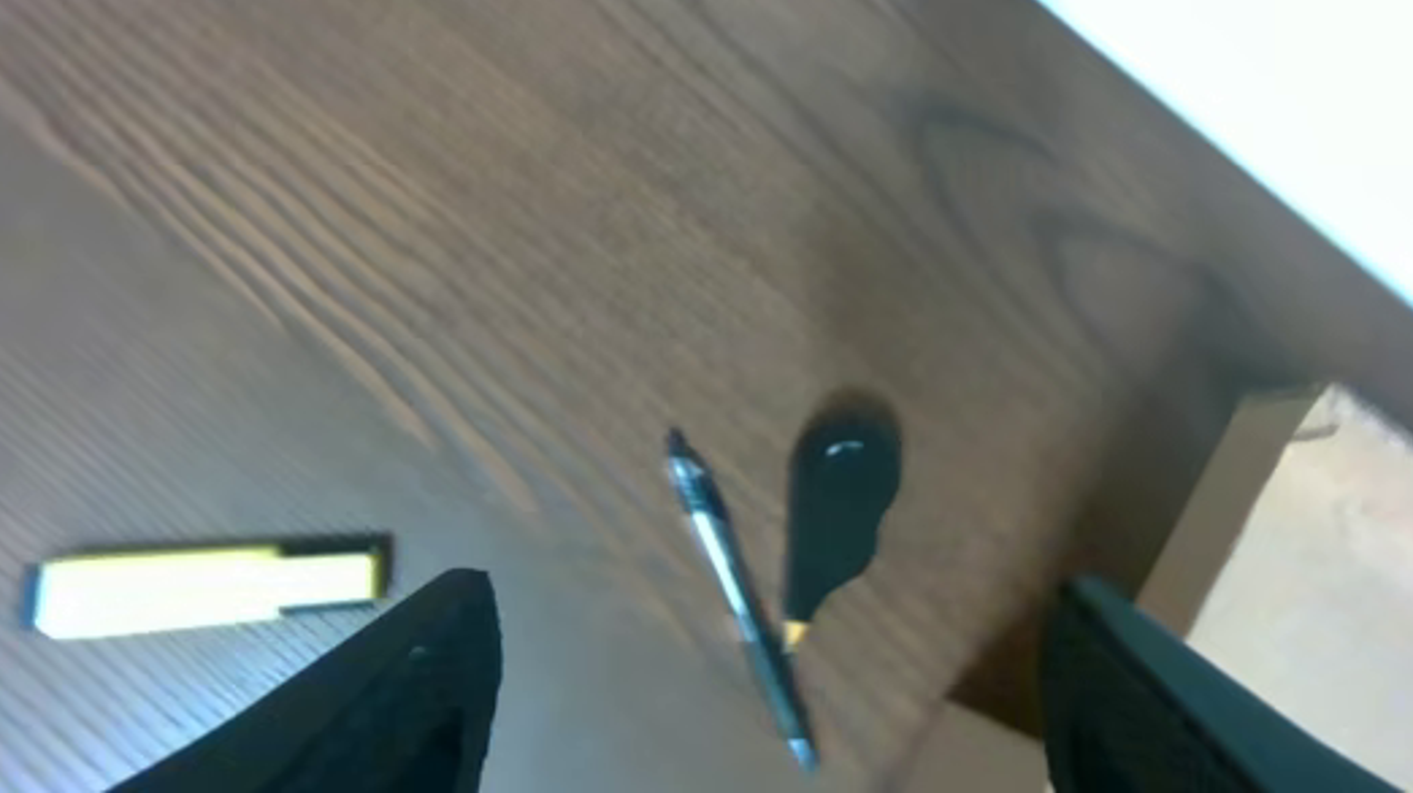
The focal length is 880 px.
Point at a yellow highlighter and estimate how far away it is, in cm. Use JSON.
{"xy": [125, 591], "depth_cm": 30.6}
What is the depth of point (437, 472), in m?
0.347
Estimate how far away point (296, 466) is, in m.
0.337
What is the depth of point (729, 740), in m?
0.346
